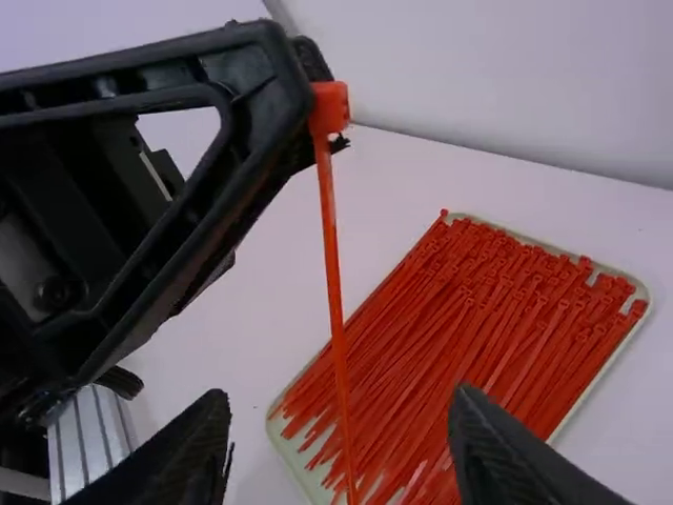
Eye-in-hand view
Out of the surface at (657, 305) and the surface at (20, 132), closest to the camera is the surface at (20, 132).
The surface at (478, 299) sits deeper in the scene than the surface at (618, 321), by 0.085 m.
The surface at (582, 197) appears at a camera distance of 0.489 m.
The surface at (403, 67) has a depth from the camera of 0.651 m.
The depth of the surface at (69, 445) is 0.616 m.
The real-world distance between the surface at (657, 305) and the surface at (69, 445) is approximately 0.778 m.
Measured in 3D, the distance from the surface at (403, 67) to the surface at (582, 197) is 0.338 m.
